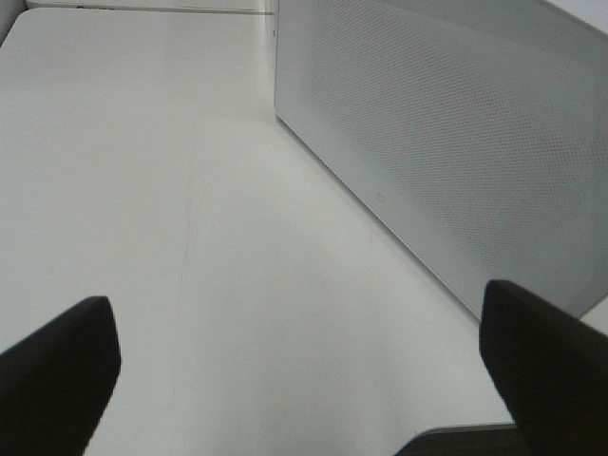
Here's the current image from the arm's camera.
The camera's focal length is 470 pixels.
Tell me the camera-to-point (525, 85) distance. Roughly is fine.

27 cm

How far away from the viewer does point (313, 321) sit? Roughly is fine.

39 cm

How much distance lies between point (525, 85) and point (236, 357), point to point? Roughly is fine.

28 cm

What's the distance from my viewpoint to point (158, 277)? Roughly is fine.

41 cm

